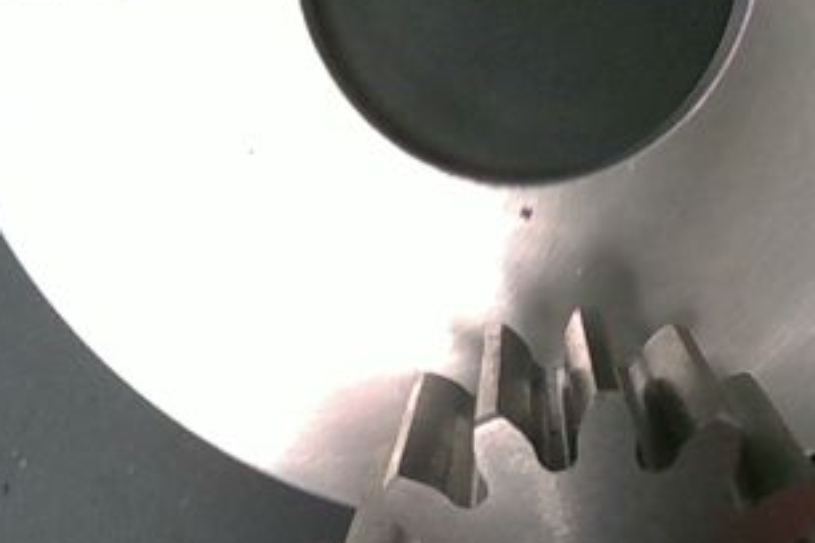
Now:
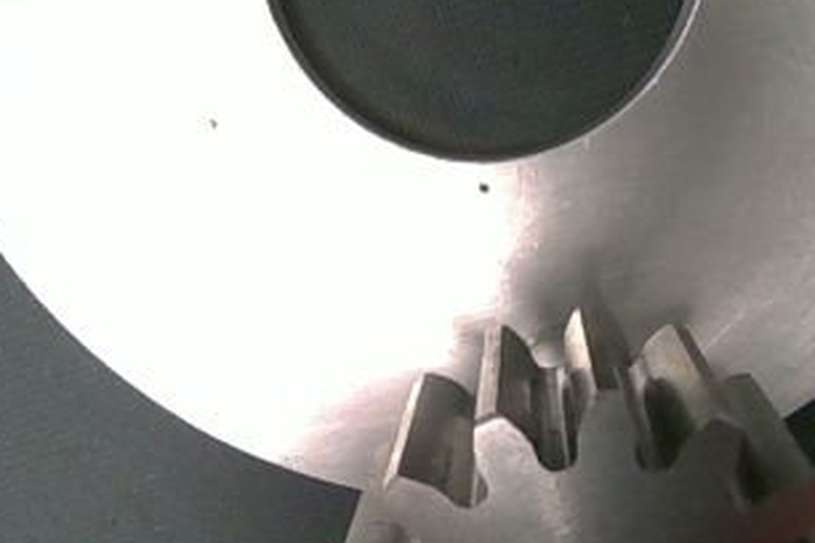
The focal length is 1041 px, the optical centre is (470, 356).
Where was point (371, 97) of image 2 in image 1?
[410, 119]
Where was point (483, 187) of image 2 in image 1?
[525, 213]
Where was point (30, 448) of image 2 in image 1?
[63, 475]
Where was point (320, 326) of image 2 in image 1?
[359, 353]
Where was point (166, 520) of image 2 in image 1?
out of view
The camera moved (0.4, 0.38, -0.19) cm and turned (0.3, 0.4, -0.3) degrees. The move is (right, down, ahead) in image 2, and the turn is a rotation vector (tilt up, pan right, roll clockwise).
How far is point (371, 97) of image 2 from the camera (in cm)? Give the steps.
In image 1: (410, 119)
Lens distortion: small
With the camera's turn undone = (410, 119) rotated by (-0.3, -0.4, 0.3) degrees = (404, 124)
Disparity in x = 404 - 371 = 33 px
Pixels from centre = 404 - 470 = -66 px
Depth = (focal length * move right - pixels from centre * move ahead) / disparity = (1041 * 0.4 - (-66) * (-0.19)) / 33 = (416.4 - 12.54) / 33 = 403.86 / 33 = 12.2 cm
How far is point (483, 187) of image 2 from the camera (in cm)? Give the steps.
In image 1: (525, 213)
Lens distortion: small
With the camera's turn undone = (525, 213) rotated by (-0.3, -0.4, 0.3) degrees = (518, 219)
Disparity in x = 518 - 483 = 35 px
Pixels from centre = 518 - 470 = 48 px
Depth = (focal length * move right - pixels from centre * move ahead) / disparity = (1041 * 0.4 - 48 * (-0.19)) / 35 = (416.4 - (-9.12)) / 35 = 425.52 / 35 = 12.2 cm
